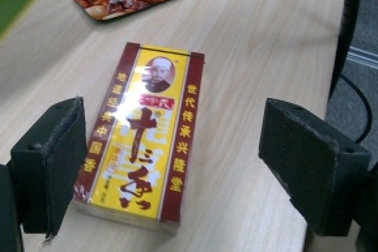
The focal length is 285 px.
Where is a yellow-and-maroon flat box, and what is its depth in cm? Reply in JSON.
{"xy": [144, 139], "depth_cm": 16.4}
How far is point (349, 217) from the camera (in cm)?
7.0
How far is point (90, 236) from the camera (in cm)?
15.5
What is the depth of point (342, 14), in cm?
27.6
